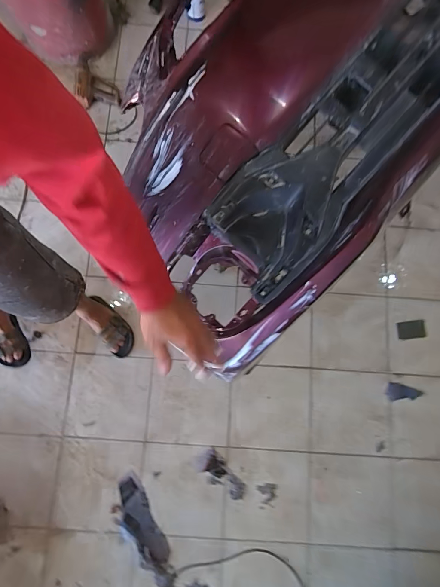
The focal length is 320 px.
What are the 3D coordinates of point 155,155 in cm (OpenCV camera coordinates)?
(-11.6, -24.7, 56.4)

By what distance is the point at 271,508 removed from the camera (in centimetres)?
110.7

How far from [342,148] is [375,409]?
1024 millimetres

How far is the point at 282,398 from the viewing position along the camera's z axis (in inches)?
46.24

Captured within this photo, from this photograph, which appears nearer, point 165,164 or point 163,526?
point 165,164

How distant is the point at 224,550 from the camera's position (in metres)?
1.07

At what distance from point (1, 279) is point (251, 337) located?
444 millimetres

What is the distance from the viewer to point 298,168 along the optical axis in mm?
487

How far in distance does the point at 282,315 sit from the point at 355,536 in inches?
41.31

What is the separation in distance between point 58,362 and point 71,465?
0.37 meters

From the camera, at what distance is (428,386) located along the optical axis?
46.67 inches

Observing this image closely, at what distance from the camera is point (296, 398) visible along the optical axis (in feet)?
3.86

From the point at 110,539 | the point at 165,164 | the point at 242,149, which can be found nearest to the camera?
the point at 242,149

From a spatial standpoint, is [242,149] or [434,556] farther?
[434,556]

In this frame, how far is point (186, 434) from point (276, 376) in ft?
1.28

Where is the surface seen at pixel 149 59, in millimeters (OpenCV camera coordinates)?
(-131, -435, 588)

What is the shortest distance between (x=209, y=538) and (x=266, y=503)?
22.5 cm

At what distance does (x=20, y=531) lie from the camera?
108.8 centimetres

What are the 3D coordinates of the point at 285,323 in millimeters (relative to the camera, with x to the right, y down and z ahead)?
(109, 50, 524)

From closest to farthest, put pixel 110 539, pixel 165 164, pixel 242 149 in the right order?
pixel 242 149 < pixel 165 164 < pixel 110 539

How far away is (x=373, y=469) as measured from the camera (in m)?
1.14

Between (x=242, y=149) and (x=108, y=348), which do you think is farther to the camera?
(x=108, y=348)

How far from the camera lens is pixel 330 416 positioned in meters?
1.17
